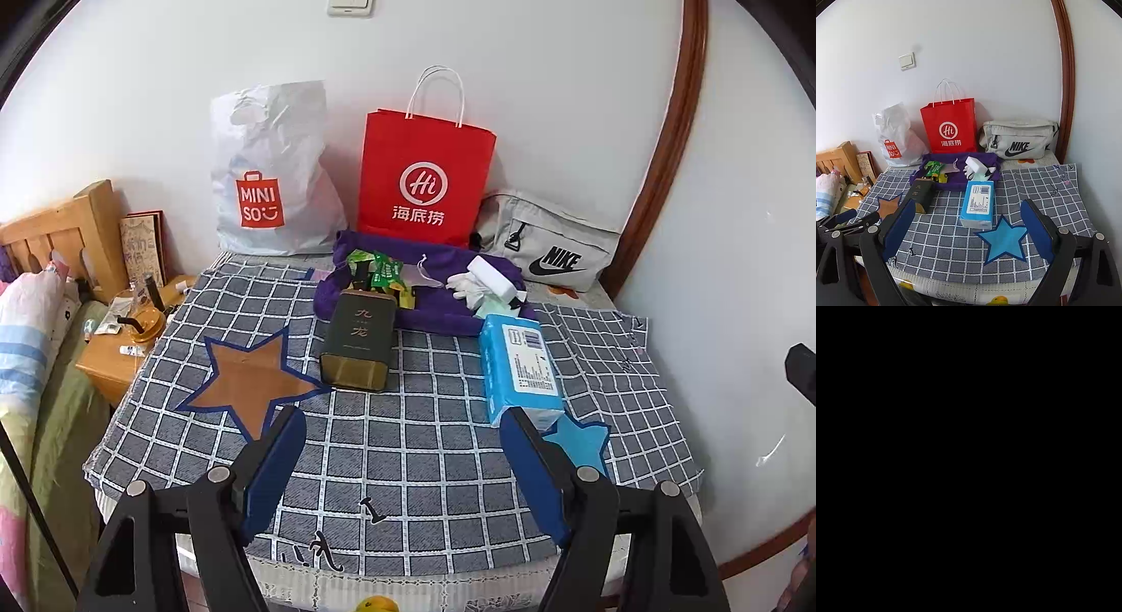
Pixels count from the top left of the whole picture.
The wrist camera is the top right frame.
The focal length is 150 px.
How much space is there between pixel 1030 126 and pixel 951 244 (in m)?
0.564

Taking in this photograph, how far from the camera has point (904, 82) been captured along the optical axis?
2.135ft

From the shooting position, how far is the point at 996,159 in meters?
0.617

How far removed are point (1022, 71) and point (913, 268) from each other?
0.881 m

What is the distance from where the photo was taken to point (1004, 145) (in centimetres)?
64.1

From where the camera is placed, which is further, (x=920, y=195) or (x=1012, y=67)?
(x=1012, y=67)

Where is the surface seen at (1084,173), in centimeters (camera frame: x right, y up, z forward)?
(55.1, -8.8, 52.4)

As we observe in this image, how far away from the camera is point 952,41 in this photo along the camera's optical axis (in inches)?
21.26

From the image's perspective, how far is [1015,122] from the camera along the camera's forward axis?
2.112ft

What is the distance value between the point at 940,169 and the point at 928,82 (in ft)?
1.424

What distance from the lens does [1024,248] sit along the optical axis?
0.309 meters

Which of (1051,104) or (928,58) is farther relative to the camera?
(1051,104)

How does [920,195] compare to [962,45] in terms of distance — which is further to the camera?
[962,45]

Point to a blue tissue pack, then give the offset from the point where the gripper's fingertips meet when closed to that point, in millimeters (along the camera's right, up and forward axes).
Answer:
[979,202], offset (32, -104, 285)

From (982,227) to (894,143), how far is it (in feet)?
1.685

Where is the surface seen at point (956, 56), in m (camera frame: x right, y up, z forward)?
(-0.058, 0.460, 0.582)

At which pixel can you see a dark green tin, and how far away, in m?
[920,194], 0.457 m

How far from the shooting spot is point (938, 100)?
0.698 metres

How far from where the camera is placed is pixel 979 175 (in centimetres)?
54.7
